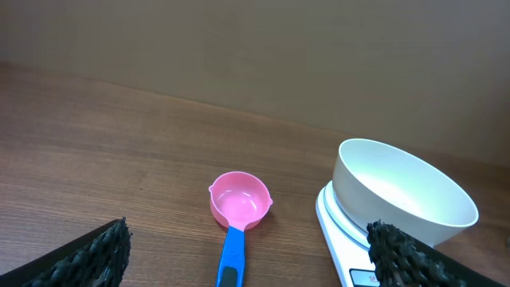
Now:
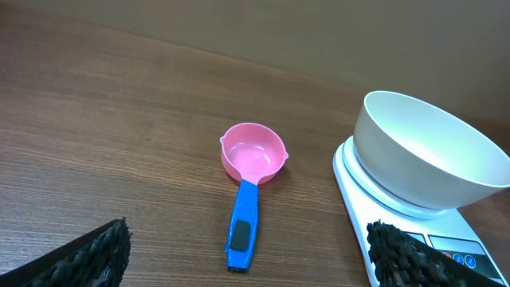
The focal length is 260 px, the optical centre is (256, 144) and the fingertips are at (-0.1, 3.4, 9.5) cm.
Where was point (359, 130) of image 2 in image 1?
[337, 177]
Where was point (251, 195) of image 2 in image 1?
[238, 241]
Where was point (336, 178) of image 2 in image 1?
[319, 221]
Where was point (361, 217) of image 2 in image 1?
[343, 259]
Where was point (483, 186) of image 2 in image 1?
[445, 226]
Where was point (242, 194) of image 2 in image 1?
[230, 240]
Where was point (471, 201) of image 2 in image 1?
[442, 240]
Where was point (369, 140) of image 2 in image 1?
[345, 186]
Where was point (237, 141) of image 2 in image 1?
[225, 189]
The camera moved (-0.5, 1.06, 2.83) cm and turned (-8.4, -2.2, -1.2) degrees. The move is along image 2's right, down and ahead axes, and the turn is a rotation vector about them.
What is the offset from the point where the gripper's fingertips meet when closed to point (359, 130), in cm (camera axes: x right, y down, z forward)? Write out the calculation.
In image 1: (337, 177)
Lens distortion: small, but the parallax is too slight for a reliable depth
Depth by eye ≈ 29.6 cm
Right of the camera ≈ 11.9 cm
Down from the camera ≈ -1.6 cm
Offset = (right, down, depth) - fingertips = (11.9, -1.6, 29.6) - (-0.1, 3.4, 9.5) = (12.0, -5.0, 20.1) cm
Between the fingers? no
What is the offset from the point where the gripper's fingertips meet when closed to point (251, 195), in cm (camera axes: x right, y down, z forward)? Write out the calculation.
In image 1: (238, 241)
Lens distortion: small
Without the rotation = (238, 241) rotated by (8.4, 2.2, 1.2) degrees = (247, 199)
Shift in x = 247 - 251 = -4 px, too small to triangulate
Depth by eye ≈ 25.1 cm
Right of the camera = (x - centre x) × depth / focal length = (251 - 256) × 25.1 / 260 = -0.5 cm
Down from the camera = (y - centre y) × depth / focal length = (195 - 144) × 25.1 / 260 = 4.9 cm
Offset = (right, down, depth) - fingertips = (-0.5, 4.9, 25.1) - (-0.1, 3.4, 9.5) = (-0.4, 1.5, 15.6) cm
Between the fingers? no
